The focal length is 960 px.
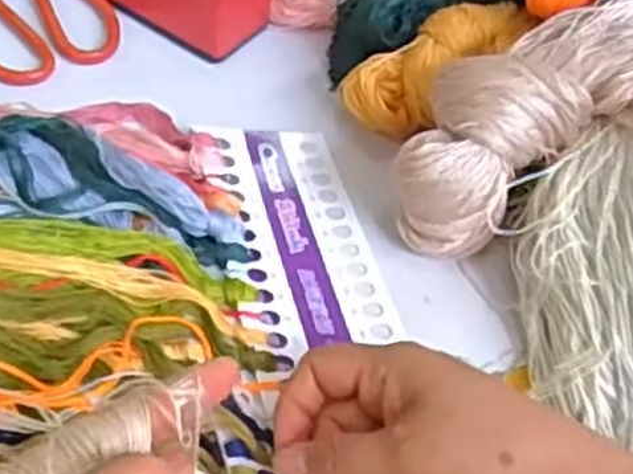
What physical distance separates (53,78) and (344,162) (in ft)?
0.624

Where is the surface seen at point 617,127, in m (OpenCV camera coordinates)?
(0.156, -0.058, 0.517)

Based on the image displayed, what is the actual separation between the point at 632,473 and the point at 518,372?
0.127 m

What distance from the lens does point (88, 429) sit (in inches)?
13.28

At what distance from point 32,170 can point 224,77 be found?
172 millimetres

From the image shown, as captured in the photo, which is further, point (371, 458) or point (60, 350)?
point (60, 350)

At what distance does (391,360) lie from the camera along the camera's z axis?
423 millimetres

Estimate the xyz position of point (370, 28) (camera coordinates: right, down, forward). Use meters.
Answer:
(0.033, -0.129, 0.592)

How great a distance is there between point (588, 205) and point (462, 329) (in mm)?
91

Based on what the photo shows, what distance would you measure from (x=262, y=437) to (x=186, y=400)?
104 mm

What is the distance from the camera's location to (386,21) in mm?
584

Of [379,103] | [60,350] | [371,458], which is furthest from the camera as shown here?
[379,103]

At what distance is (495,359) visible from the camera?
0.508 meters

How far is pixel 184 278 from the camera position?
485mm

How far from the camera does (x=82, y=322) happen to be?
18.23 inches

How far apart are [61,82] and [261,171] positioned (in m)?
0.143

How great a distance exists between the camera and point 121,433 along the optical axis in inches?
13.45

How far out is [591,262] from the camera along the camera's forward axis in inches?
19.71

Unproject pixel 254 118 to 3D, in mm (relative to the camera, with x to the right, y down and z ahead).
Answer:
(-39, -75, 602)

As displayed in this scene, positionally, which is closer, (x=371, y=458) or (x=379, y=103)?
(x=371, y=458)

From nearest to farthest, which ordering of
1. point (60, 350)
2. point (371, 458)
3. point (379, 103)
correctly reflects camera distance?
point (371, 458) < point (60, 350) < point (379, 103)

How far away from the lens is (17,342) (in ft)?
1.443
